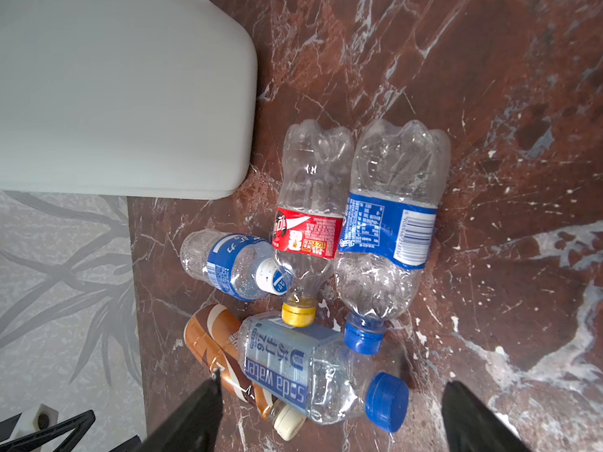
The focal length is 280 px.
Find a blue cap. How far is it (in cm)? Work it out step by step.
Location: (385, 397)
Edge pixels: (366, 394), (406, 410)
Apparent size = sqrt((406 - 366)^2 + (410 - 394)^2) = 43 px
True size ≈ 3.1 cm
Distance = focal length * true size / apparent size = 280 * 3.1 / 43 = 20.2 cm
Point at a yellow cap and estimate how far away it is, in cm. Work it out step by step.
Location: (298, 316)
Edge pixels: (282, 314), (315, 317)
Apparent size = sqrt((315 - 282)^2 + (317 - 314)^2) = 33 px
True size ≈ 2.8 cm
Distance = focal length * true size / apparent size = 280 * 2.8 / 33 = 23.8 cm
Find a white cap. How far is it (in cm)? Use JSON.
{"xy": [271, 281], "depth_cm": 25.3}
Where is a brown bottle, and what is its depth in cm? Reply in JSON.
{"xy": [211, 328], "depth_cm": 30.5}
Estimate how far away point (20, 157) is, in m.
0.20
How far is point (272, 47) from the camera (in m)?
0.33
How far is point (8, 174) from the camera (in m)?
0.20
